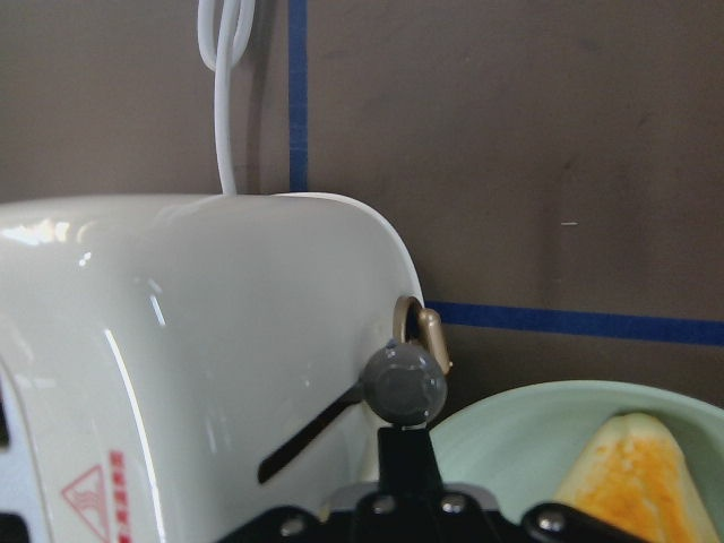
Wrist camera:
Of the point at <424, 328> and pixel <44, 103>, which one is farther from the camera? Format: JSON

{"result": "pixel <44, 103>"}

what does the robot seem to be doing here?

it seems to be working the lever on the side of a white toaster-like appliance.

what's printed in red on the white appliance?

a triangle warning symbol and some characters

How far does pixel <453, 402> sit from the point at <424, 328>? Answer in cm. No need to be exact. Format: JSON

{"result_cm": 6}

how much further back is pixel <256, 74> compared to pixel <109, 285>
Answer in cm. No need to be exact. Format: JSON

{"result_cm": 16}

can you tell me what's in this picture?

a robot gripper is next to a glossy white appliance that looks like a toaster, with a pale green plate holding a yellowish piece of food beside it on a brown surface marked with blue tape.

